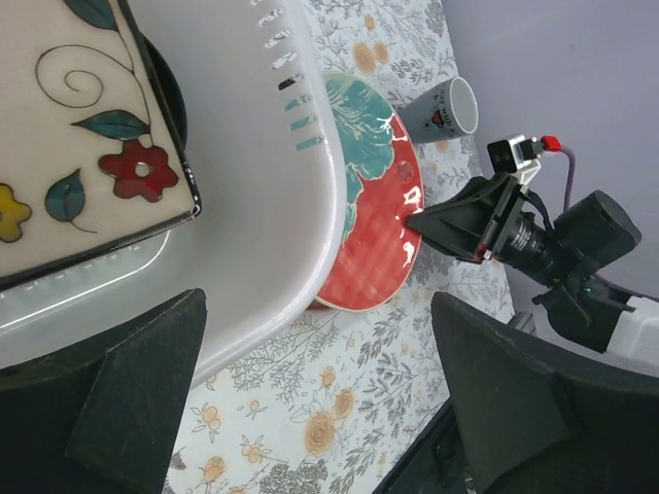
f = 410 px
### How far away does the cream square floral plate located at (72, 134) sit from the point where this was shot?
[A] 0.23 m
[B] 0.38 m
[A] 0.23 m

### Please estimate how far the cream square floral plate located at (72, 134) lies from the spot at pixel (277, 120).
[A] 0.25 m
[B] 0.37 m
[C] 0.12 m
[D] 0.17 m
[C] 0.12 m

### Need to know the nearer one: the spot at pixel (538, 84) or the spot at pixel (528, 254).
[A] the spot at pixel (528, 254)
[B] the spot at pixel (538, 84)
[A] the spot at pixel (528, 254)

### What depth does the camera see the plastic bin located at (256, 154) at?
[A] 0.25 m
[B] 0.15 m
[A] 0.25 m

### Farther one, the spot at pixel (411, 363) or the spot at pixel (277, 120)?
[A] the spot at pixel (277, 120)
[B] the spot at pixel (411, 363)
[B] the spot at pixel (411, 363)

### The plastic bin located at (256, 154) to the spot at pixel (538, 84), how far?
[A] 0.97 m
[B] 0.57 m
[B] 0.57 m

### I want the one farther from the camera, the spot at pixel (254, 77) or the spot at pixel (590, 19).
[A] the spot at pixel (590, 19)
[B] the spot at pixel (254, 77)
[A] the spot at pixel (590, 19)

### Depth reading at the spot at pixel (150, 252)?
[A] 0.30 m
[B] 0.17 m
[A] 0.30 m

